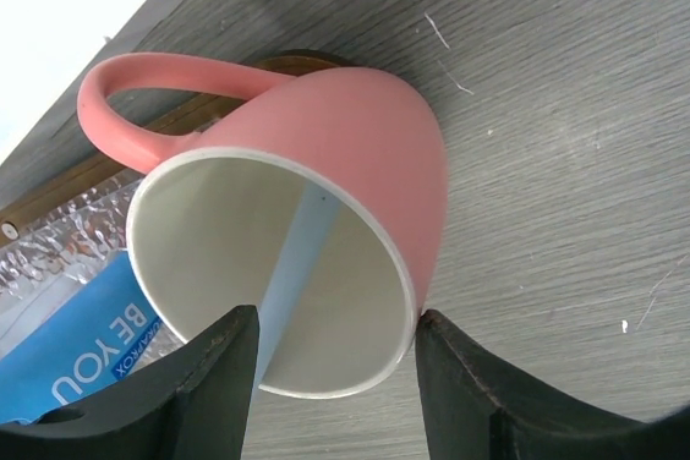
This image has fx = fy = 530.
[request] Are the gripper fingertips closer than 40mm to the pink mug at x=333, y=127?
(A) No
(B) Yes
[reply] A
